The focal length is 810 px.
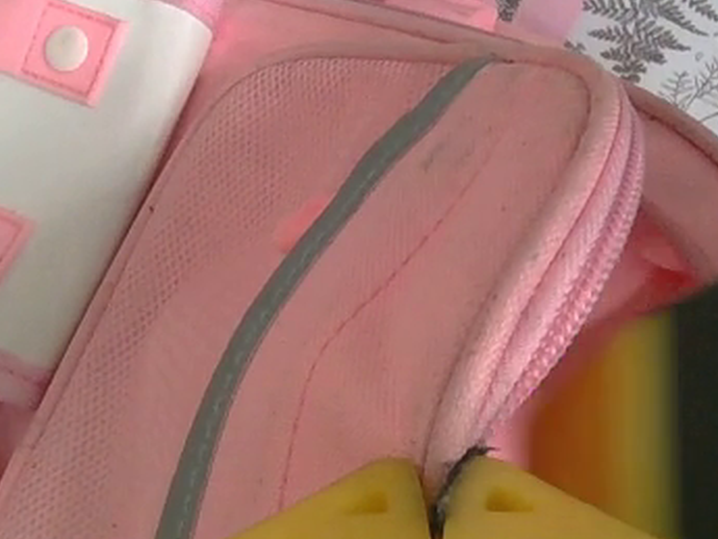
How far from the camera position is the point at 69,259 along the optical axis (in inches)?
8.94

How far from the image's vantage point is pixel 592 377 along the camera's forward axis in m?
0.108

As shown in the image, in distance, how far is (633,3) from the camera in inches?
14.32

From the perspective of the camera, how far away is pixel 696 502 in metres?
0.092

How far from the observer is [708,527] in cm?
9.0

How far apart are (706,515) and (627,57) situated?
303 millimetres

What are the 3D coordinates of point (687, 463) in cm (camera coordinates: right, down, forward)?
(3.8, 2.3, 9.4)

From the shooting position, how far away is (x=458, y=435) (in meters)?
0.095

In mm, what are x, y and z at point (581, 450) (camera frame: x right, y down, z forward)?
(29, 24, 107)

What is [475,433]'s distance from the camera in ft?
0.312

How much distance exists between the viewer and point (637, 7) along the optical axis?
363 millimetres

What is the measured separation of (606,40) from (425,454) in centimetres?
30.7

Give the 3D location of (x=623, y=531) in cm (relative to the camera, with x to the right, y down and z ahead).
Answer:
(2.4, 2.4, 7.3)

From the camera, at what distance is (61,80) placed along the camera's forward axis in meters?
0.227
